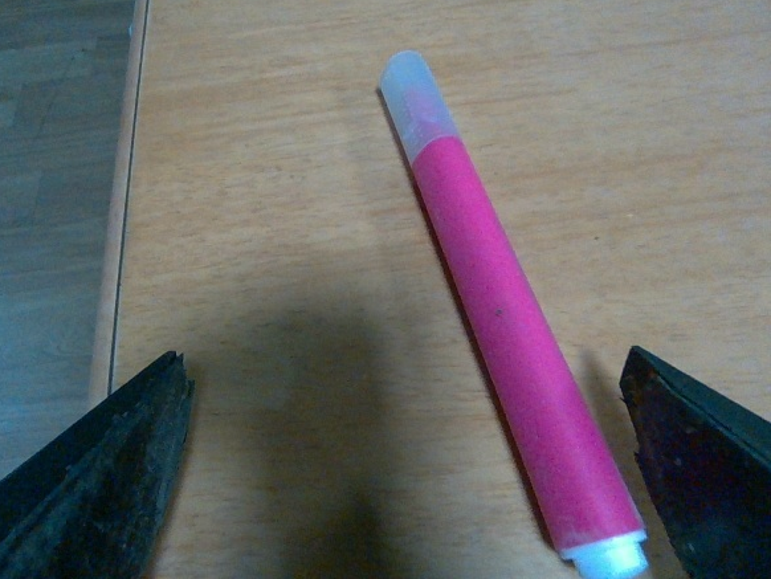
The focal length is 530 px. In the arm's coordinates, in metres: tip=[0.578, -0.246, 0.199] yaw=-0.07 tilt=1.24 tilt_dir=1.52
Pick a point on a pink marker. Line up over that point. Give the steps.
Pink marker: pixel (500, 321)
Spot straight below the gripper: (389, 409)
Gap right in the picture ≈ 0.022 m
Gap up in the picture ≈ 0.013 m
Picture right, in the arm's axes = (cos(yaw), sin(yaw)) = (cos(-0.07), sin(-0.07)) = (0.998, -0.070)
Picture up, in the arm's axes = (-sin(yaw), cos(yaw)) = (0.070, 0.998)
Move = gap right × picture right + gap up × picture up = 0.022 × (0.998, -0.070) + 0.013 × (0.070, 0.998) = (0.023, 0.011) m
New position = tip + move = (0.578, -0.246) + (0.023, 0.011) = (0.601, -0.235) m
Distance to move = √(0.023² + 0.011²) = 0.025 m
Lined up to begin with (within 0.02 m)? 0.025 ≥ 0.02, so no
